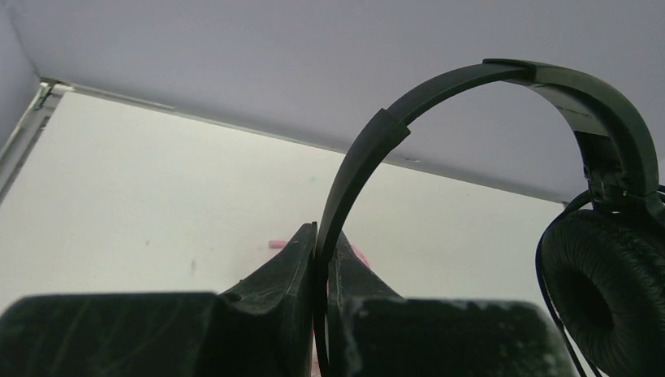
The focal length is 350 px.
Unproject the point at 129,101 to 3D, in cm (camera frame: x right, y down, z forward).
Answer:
(-36.3, -15.4, 63.0)

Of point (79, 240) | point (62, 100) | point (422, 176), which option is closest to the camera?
point (79, 240)

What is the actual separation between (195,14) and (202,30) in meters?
0.026

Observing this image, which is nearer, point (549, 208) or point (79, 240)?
point (79, 240)

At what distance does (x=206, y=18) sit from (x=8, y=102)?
0.341 metres

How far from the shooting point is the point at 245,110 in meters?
0.660

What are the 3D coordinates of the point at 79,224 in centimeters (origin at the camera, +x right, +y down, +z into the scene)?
(-36.5, 5.2, 50.7)

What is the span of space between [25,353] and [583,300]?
17.1 centimetres

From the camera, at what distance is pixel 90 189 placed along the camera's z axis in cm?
53.5

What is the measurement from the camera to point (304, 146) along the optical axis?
703 mm

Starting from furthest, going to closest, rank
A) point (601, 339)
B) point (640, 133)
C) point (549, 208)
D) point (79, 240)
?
1. point (549, 208)
2. point (79, 240)
3. point (601, 339)
4. point (640, 133)

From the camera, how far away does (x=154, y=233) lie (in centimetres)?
53.5

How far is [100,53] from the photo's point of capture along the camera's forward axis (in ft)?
1.832

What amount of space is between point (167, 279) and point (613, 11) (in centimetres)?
71.8

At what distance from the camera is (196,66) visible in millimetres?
574

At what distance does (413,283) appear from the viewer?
636 millimetres

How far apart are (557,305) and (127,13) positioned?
59.7cm

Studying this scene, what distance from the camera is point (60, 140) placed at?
0.555 metres

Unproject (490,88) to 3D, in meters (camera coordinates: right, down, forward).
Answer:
(0.268, -0.168, 0.590)

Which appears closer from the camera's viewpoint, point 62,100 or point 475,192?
point 62,100

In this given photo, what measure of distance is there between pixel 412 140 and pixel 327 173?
188 mm

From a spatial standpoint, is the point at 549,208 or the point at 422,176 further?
the point at 549,208

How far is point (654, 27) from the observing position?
48.0 centimetres
